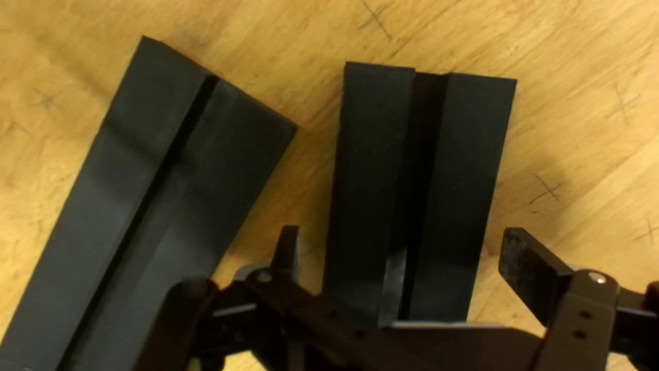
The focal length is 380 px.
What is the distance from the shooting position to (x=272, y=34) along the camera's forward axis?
14.7cm

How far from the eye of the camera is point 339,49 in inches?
5.87

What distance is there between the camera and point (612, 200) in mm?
167

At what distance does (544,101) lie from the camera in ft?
0.511

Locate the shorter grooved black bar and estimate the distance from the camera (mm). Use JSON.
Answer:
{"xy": [371, 174], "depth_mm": 148}

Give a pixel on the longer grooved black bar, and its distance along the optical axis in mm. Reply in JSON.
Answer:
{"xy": [177, 201], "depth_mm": 154}

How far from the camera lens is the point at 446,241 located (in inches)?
6.08

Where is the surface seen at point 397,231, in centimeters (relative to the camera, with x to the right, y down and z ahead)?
(2.8, 1.9, 16.1)

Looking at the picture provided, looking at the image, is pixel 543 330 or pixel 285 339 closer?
pixel 285 339

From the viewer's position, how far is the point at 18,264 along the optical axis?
17.0cm

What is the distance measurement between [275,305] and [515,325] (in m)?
0.137

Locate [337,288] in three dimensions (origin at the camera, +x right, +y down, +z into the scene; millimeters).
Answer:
(3, 43, 160)

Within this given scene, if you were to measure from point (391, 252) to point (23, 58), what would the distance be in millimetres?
167

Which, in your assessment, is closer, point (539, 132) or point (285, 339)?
point (285, 339)

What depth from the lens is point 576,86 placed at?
154 mm

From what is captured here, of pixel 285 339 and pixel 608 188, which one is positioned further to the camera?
pixel 608 188

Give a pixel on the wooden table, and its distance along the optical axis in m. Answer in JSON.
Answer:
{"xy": [576, 119], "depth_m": 0.158}

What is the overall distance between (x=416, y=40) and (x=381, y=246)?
8.3 cm

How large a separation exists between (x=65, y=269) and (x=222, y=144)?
85 millimetres

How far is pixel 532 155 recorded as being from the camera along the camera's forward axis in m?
0.161
